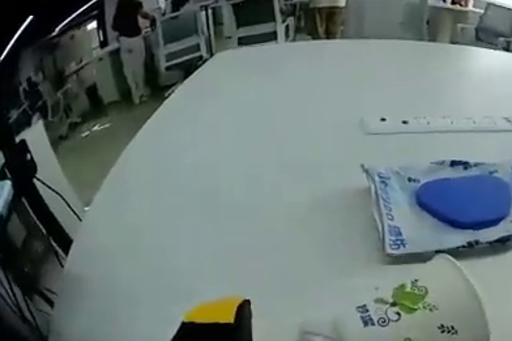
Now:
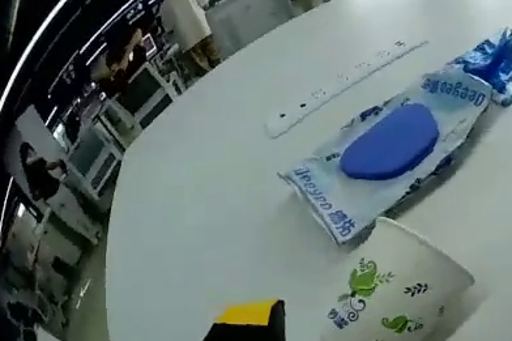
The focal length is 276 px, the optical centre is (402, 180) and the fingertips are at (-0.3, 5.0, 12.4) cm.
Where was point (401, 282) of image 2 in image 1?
[440, 317]
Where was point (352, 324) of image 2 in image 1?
[377, 328]
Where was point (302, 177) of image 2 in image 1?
[381, 180]
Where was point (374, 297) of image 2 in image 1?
[411, 316]
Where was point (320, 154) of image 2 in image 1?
[404, 172]
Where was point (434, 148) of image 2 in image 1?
[500, 223]
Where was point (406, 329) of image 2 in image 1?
out of view
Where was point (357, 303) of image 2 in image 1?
[392, 313]
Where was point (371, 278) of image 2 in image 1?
[418, 301]
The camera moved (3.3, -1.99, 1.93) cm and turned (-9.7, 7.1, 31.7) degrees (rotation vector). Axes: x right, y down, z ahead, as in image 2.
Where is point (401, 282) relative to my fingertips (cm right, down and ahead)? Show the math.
Match in image 1: (440, 317)
Lens distortion: too large to triangulate
Estimated depth ≈ 13.7 cm
Right of the camera ≈ 0.0 cm
Down from the camera ≈ 5.3 cm
Offset = (right, down, depth) − fingertips = (0.0, 5.3, 13.7) − (-0.3, 5.0, 12.4) = (0.3, 0.3, 1.3) cm
Would closing now pinch that exact spot? maybe
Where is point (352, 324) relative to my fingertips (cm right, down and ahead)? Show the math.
Match in image 1: (377, 328)
Lens distortion: too large to triangulate
Estimated depth ≈ 13.0 cm
Right of the camera ≈ -2.7 cm
Down from the camera ≈ 7.6 cm
Offset = (right, down, depth) − fingertips = (-2.7, 7.6, 13.0) − (-0.3, 5.0, 12.4) = (-2.4, 2.6, 0.6) cm
Would closing now pinch that exact spot? no
